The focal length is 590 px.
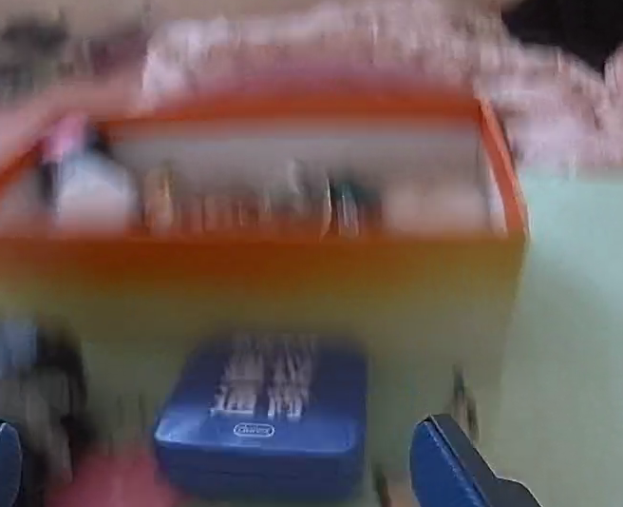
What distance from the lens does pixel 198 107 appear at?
12.26 inches

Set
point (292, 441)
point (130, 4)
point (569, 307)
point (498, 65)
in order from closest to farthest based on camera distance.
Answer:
point (292, 441) < point (569, 307) < point (498, 65) < point (130, 4)

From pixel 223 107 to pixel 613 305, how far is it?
218mm

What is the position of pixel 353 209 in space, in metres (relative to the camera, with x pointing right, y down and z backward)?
(0.021, -0.021, -0.283)

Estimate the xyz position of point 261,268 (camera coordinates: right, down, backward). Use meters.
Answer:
(-0.018, 0.005, -0.206)

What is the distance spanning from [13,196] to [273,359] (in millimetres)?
170

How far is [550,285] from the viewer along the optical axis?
9.86 inches

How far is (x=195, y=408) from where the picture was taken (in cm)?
18.2

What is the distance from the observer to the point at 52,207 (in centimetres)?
29.6

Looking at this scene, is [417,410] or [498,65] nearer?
[417,410]

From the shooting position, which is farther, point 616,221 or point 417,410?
point 616,221

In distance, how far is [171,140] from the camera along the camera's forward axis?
1.045ft

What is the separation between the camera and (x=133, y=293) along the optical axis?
0.720 ft

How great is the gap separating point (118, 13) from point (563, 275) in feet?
4.412

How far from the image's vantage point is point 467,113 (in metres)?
0.291

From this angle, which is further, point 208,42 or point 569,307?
point 208,42

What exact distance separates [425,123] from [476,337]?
0.408 feet

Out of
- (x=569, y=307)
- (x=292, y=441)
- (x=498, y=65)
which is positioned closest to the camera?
(x=292, y=441)

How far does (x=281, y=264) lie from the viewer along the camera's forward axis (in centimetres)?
20.4

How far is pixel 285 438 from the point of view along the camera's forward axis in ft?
0.558

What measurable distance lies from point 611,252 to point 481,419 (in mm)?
126

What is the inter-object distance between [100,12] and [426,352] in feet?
4.498

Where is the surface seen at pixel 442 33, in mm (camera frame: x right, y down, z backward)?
(189, -301, -764)
